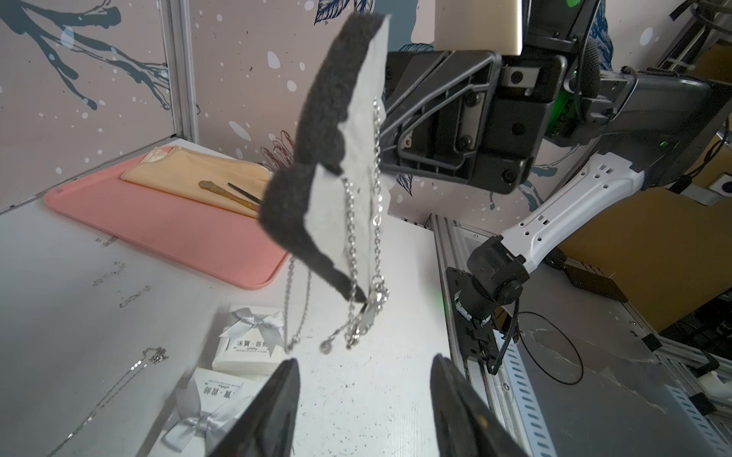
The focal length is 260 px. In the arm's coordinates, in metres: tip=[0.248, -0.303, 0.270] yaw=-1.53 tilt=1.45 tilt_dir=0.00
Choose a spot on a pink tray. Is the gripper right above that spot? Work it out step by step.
Pink tray: pixel (219, 242)
Spot straight below the gripper: below the picture
Gap right in the picture ≈ -0.195 m
Gap up in the picture ≈ 0.305 m
Picture right, in the arm's axes = (cos(yaw), sin(yaw)) = (cos(-1.53), sin(-1.53)) = (0.041, -0.999)
Picture up, in the arm's axes = (-sin(yaw), cos(yaw)) = (0.999, 0.041)
Move = gap right × picture right + gap up × picture up = -0.195 × (0.041, -0.999) + 0.305 × (0.999, 0.041) = (0.297, 0.207) m
Target = tip + move = (0.248, -0.303) + (0.297, 0.207) = (0.545, -0.096) m
Length of the move = √(0.297² + 0.207²) = 0.362 m
Lined up (within 0.02 m)? 0.362 ≥ 0.02, so no
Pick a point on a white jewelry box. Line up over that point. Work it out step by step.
White jewelry box: pixel (242, 356)
Spot straight below the gripper: below the picture
Gap right in the picture ≈ -0.084 m
Gap up in the picture ≈ 0.114 m
Picture right, in the arm's axes = (cos(yaw), sin(yaw)) = (cos(-1.53), sin(-1.53)) = (0.041, -0.999)
Picture up, in the arm's axes = (-sin(yaw), cos(yaw)) = (0.999, 0.041)
Move = gap right × picture right + gap up × picture up = -0.084 × (0.041, -0.999) + 0.114 × (0.999, 0.041) = (0.110, 0.089) m
Target = tip + move = (0.248, -0.303) + (0.110, 0.089) = (0.358, -0.214) m
Length of the move = √(0.110² + 0.089²) = 0.141 m
Lined up to begin with (within 0.02 m)? 0.141 ≥ 0.02, so no
